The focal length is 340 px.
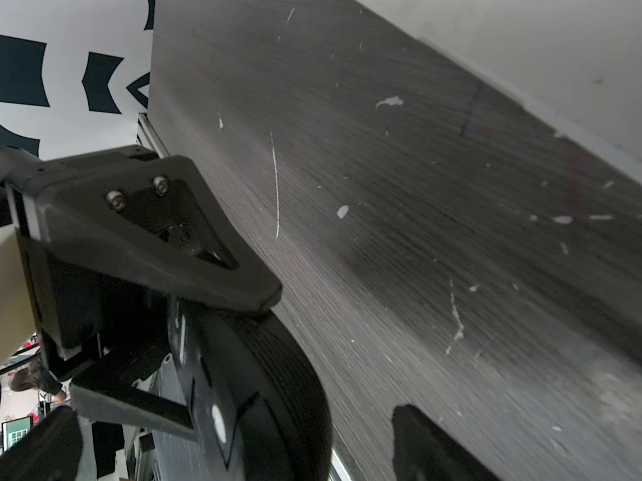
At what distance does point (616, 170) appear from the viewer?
0.409ft

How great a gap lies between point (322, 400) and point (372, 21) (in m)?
0.176

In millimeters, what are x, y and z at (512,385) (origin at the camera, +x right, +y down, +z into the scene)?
(69, 51, 151)

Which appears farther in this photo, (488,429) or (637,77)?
(488,429)

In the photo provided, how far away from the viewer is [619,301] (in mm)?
128

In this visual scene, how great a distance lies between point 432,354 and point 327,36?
0.583 feet

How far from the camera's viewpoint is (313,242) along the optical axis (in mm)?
232

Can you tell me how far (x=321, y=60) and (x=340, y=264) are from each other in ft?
0.398

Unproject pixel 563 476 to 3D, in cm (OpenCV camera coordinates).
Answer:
(8.0, 7.5, 14.2)

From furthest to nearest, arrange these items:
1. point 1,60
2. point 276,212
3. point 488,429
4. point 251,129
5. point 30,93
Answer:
point 30,93, point 1,60, point 251,129, point 276,212, point 488,429

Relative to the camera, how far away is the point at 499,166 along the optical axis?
148mm

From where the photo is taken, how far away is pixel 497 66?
143mm

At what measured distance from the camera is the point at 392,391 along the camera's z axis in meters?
0.193

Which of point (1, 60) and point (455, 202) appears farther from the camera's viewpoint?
point (1, 60)

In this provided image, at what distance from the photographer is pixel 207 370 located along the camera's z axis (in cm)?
10.8

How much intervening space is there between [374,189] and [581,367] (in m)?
0.102

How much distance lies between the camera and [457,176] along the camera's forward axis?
0.526 ft

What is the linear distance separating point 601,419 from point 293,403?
0.340ft

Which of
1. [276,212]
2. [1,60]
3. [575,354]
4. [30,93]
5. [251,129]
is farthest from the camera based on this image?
[30,93]

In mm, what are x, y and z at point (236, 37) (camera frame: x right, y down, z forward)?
(-79, -177, 298)

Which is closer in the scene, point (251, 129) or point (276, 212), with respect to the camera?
point (276, 212)

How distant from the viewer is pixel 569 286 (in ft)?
0.447

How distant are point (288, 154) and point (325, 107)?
4.5 centimetres
